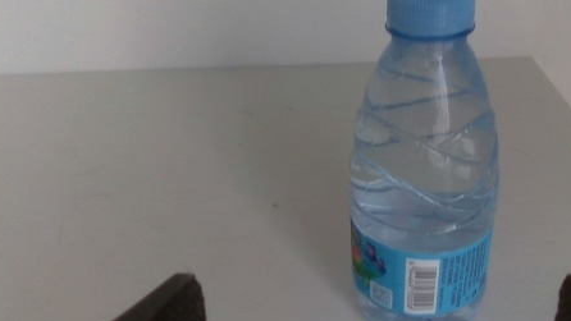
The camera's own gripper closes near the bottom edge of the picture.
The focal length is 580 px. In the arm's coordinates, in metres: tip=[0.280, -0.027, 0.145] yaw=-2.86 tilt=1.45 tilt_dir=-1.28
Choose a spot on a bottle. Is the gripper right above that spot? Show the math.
Bottle: pixel (425, 141)
Spot straight below the gripper: below the picture
Offset right in the picture ≈ 0.021 m
Offset up in the picture ≈ 0.102 m
Picture right, in the arm's axes = (cos(yaw), sin(yaw)) = (cos(-2.86), sin(-2.86)) = (-0.961, -0.278)
Picture up, in the arm's axes = (-sin(yaw), cos(yaw)) = (0.278, -0.961)
Move = offset right × picture right + offset up × picture up = 0.021 × (-0.961, -0.278) + 0.102 × (0.278, -0.961) = (0.008, -0.104) m
Goal = tip + move = (0.280, -0.027) + (0.008, -0.104) = (0.288, -0.131) m
Length of the move = √(0.008² + (-0.104)²) = 0.104 m
Lined up (within 0.02 m)? 0.104 ≥ 0.02, so no
